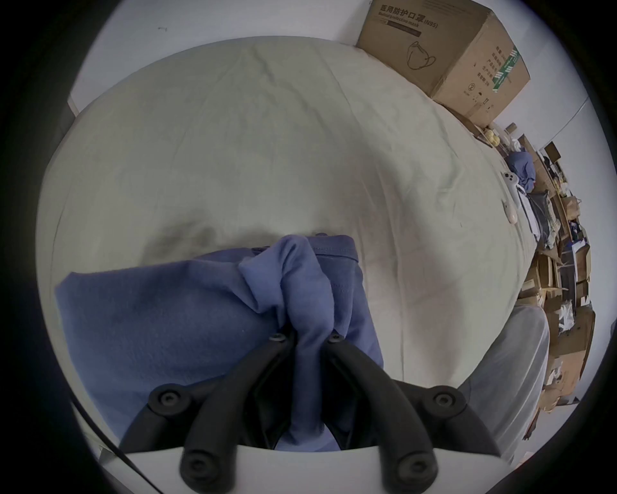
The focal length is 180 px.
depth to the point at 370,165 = 0.186 m
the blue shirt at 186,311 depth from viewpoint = 0.098 m
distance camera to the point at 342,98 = 0.229 m
